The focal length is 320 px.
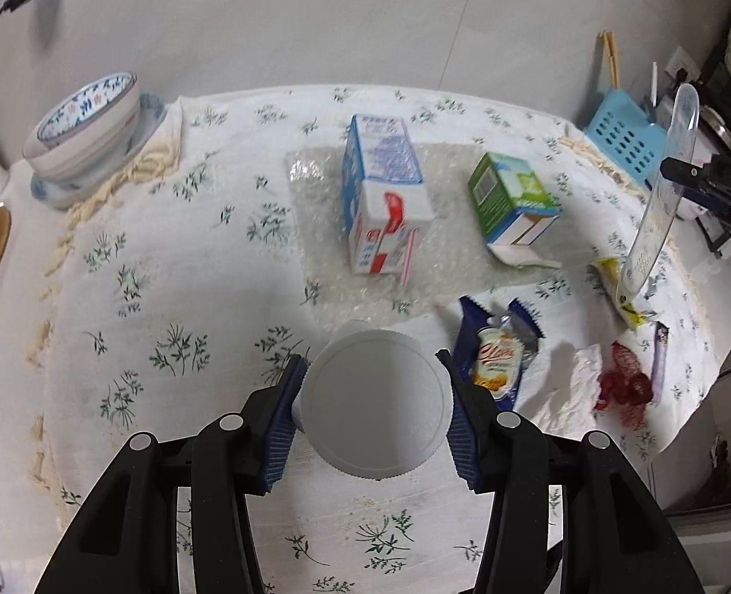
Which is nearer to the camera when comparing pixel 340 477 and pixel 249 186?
pixel 340 477

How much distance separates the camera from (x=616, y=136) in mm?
382

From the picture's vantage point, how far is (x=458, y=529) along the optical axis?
16.7cm

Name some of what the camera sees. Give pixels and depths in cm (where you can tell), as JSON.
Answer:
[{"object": "yellow wrapper", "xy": [617, 285], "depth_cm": 26.5}, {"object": "bubble-wrap sheet", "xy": [319, 236], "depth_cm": 25.0}, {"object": "blue-white carton", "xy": [382, 195], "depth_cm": 18.6}, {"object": "red net", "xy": [625, 386]}, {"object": "blue snack wrapper", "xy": [498, 355], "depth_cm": 19.2}, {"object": "green carton", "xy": [514, 202], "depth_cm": 22.9}]

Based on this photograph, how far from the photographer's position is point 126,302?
0.650 feet

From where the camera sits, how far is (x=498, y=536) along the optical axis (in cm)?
4.3

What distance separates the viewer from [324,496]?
0.169 meters

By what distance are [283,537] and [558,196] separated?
443mm

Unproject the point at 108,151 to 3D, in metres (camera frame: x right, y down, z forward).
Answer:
(-0.253, -0.140, 0.212)

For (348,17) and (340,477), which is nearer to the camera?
(340,477)

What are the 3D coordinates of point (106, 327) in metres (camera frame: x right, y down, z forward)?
(-0.200, 0.026, 0.186)

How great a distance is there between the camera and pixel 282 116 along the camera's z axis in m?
0.319

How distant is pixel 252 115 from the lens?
31.5 cm

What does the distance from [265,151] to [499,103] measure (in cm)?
39.1

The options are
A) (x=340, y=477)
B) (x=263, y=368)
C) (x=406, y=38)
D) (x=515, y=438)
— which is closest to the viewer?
(x=515, y=438)

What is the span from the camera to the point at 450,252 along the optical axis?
0.263 m

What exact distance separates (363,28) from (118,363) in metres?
0.440

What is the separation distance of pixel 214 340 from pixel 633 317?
39.6 cm
